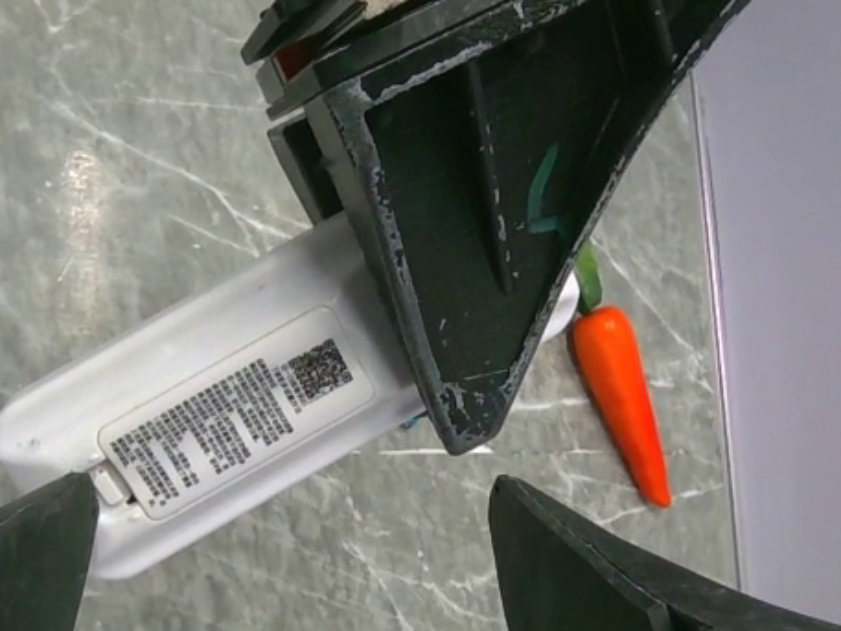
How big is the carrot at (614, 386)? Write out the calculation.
Real span ~ 17.8 cm
Edge pixels: (590, 288), (642, 495)
Span in the image = sqrt((642 - 590)**2 + (495 - 288)**2) = 213 px
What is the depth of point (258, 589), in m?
0.433
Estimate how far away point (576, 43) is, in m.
0.132
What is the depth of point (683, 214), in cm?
67.6
